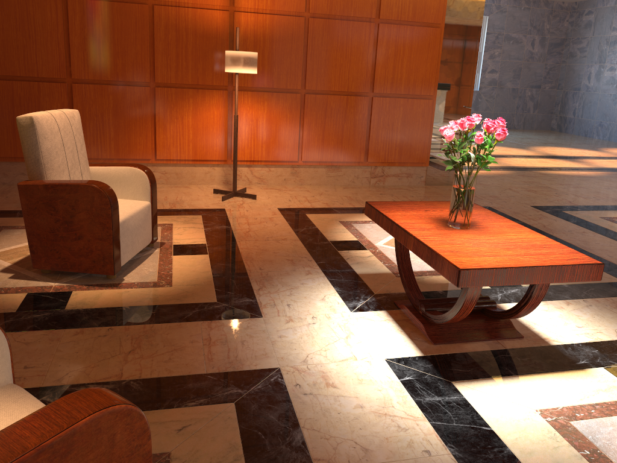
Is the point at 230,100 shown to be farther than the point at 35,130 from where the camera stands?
Yes

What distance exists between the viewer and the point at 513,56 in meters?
14.5

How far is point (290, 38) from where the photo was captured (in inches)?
226

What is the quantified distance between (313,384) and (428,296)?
1.24 metres

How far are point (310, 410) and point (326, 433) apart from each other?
0.48 ft

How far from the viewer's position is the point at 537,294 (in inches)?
101

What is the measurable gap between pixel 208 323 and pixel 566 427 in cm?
170

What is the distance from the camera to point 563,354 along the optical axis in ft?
8.74

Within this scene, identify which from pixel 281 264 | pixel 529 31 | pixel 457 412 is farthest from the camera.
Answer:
pixel 529 31

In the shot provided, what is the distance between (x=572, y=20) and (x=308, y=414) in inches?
612

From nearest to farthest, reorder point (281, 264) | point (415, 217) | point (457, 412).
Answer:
point (457, 412) < point (415, 217) < point (281, 264)

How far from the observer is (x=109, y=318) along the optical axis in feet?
9.11

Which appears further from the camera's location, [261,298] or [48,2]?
[48,2]

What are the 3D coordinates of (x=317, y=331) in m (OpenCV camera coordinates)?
(0.05, 0.63, 2.76)

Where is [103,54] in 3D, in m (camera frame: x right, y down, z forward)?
(-2.05, -1.55, 5.34)

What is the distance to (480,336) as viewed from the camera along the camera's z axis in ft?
9.12

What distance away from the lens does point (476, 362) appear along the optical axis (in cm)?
254

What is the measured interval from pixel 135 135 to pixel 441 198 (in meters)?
3.38

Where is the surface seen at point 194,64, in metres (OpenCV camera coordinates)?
(-1.19, -1.52, 5.57)

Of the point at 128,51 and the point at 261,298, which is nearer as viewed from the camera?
the point at 261,298

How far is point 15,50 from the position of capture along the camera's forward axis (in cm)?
515

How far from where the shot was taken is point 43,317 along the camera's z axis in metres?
2.74

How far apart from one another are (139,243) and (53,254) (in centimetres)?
53
